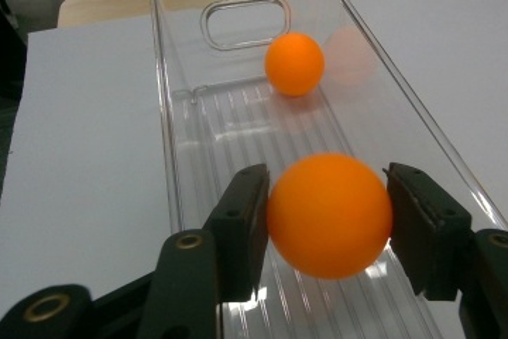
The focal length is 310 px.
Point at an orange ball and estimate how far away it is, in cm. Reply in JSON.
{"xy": [329, 216], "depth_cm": 7.5}
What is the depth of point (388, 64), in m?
0.249
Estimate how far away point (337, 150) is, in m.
0.202
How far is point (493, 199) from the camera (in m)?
0.185
